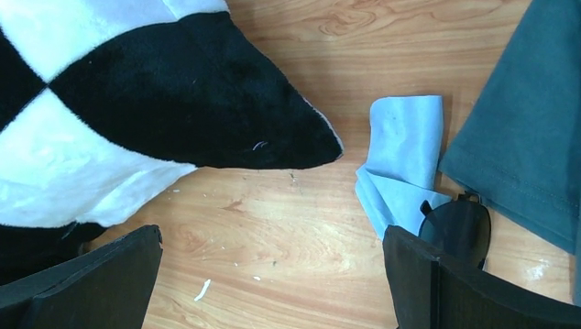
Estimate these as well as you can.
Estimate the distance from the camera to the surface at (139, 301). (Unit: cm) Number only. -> 12.6
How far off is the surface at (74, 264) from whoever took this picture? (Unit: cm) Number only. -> 10.0
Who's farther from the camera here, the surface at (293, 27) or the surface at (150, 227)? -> surface at (293, 27)
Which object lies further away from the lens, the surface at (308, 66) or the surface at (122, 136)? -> surface at (308, 66)
